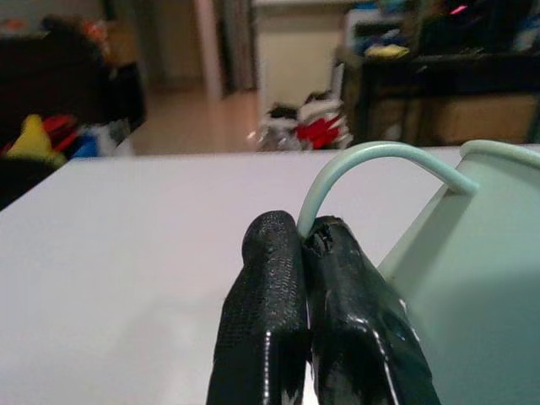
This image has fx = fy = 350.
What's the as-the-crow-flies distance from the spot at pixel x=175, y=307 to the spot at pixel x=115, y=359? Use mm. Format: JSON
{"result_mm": 56}
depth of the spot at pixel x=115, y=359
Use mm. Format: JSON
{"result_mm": 238}
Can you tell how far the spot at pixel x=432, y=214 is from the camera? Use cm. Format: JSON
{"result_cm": 10.8}
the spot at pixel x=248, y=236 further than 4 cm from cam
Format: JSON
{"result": true}
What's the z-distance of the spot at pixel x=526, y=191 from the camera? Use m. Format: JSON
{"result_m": 0.090}
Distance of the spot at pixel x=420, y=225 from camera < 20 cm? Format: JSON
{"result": true}
